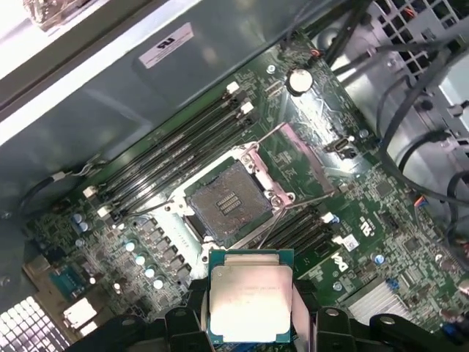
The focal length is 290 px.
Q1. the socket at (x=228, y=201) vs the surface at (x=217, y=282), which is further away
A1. socket at (x=228, y=201)

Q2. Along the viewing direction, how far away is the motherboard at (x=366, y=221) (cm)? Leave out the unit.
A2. 26.5

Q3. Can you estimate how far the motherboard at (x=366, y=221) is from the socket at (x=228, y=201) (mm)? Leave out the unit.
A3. 128

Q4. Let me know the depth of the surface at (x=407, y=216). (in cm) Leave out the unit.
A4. 26.5

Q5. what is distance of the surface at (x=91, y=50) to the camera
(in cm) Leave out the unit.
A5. 10.8

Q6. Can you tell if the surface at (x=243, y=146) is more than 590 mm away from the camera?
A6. No

